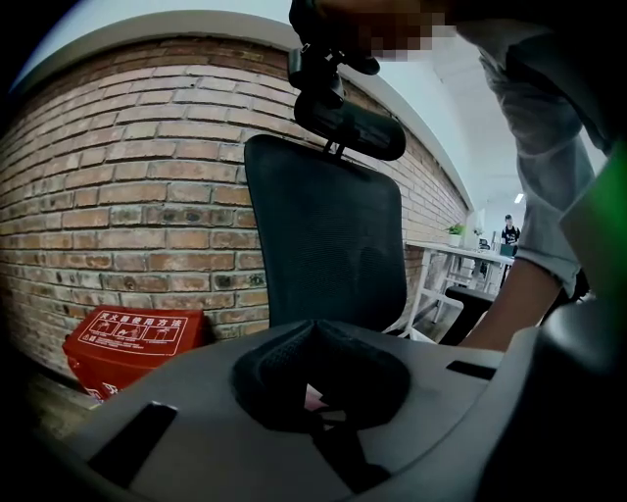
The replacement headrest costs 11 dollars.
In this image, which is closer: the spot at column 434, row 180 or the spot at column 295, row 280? the spot at column 295, row 280
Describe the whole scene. A black mesh office chair back with a headrest stands in front of a brick wall, with a red box on the floor to the left. A person's arm in a light sleeve reaches in from the right, and a hand is near the top of the chair. In the background there are white desks, a green plant and another person.
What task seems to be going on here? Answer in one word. Assembly
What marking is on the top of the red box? It has white printed writing and small pictures inside a white outline.
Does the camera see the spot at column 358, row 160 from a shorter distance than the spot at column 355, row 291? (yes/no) no
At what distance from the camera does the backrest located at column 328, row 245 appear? 13.8 inches
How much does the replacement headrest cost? 11 dollars
